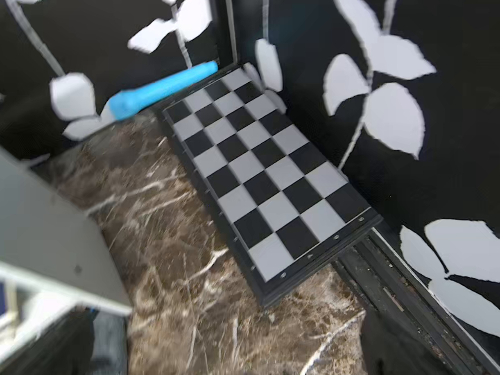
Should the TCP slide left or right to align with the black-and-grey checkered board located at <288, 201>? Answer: Right for the black-and-grey checkered board located at <288, 201>.
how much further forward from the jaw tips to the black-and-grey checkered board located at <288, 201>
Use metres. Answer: The black-and-grey checkered board located at <288, 201>: 0.250 metres.
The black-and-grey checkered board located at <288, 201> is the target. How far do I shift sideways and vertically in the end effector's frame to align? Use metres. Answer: You'd move 0.081 metres right and 0.119 metres down.
